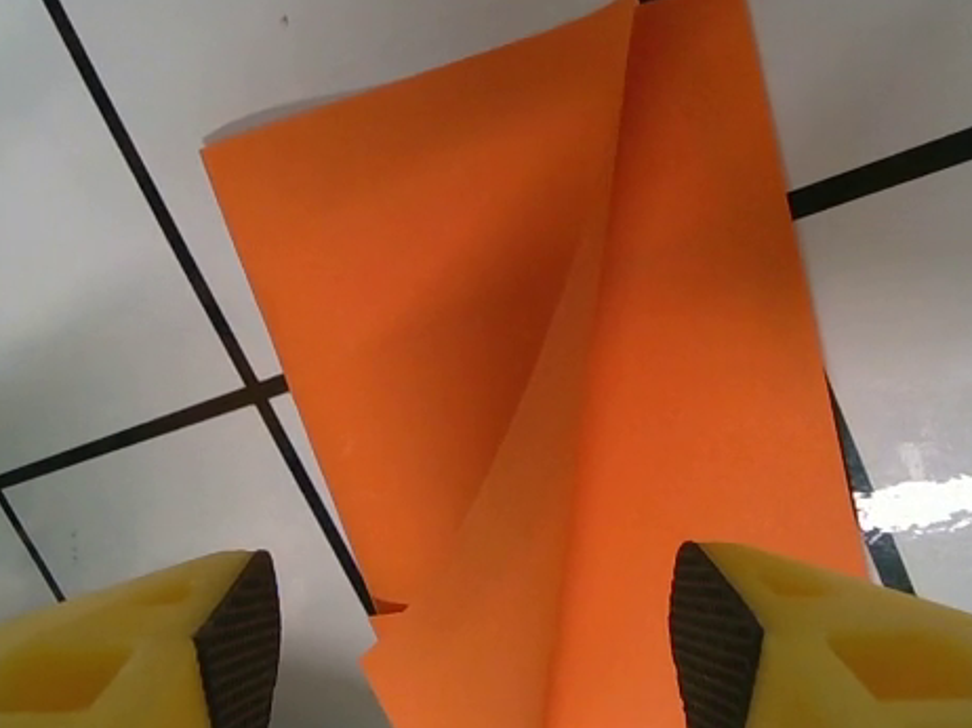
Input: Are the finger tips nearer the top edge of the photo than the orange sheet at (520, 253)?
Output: Nope.
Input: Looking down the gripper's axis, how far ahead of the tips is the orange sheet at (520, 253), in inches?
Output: 2.1in more.
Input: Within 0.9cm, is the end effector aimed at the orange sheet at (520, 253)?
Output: Nope
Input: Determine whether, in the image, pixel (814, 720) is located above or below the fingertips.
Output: Pixel (814, 720) appears below the fingertips in the image.
